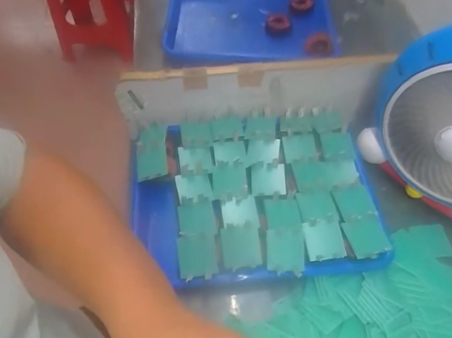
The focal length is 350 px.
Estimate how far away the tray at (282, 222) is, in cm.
49.0
